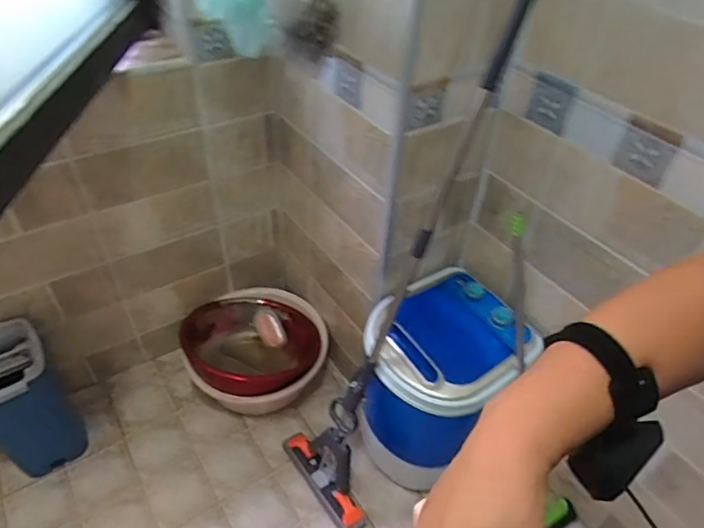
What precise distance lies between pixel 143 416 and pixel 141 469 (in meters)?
0.160

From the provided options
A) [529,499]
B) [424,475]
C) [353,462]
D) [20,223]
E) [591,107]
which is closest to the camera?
[529,499]

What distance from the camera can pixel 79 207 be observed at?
115.5cm

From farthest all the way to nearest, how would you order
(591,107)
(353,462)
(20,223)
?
(353,462) > (20,223) > (591,107)

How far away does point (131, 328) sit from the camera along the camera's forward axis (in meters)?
1.506

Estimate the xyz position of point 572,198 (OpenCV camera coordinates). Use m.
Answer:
(0.415, -0.124, 0.961)

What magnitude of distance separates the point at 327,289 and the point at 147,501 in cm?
71.5

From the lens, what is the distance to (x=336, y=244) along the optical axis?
132.3 cm

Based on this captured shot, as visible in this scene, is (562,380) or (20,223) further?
(20,223)

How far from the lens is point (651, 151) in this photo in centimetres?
83.6

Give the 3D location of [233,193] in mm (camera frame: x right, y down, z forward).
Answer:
(-334, -197, 1430)

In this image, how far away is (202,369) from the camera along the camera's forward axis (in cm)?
130.6

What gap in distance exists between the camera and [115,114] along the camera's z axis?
1104mm

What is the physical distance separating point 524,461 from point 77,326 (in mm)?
1377

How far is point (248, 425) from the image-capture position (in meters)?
1.456

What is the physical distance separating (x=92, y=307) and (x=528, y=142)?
3.842 feet

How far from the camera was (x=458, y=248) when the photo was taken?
1250mm

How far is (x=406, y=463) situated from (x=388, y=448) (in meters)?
0.058

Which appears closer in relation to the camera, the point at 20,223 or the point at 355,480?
the point at 20,223

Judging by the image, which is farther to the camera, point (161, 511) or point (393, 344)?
point (161, 511)

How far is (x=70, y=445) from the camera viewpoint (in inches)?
52.14

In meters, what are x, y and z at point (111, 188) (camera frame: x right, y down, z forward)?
(-0.561, -0.177, 1.186)

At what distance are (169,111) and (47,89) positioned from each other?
41.6 centimetres
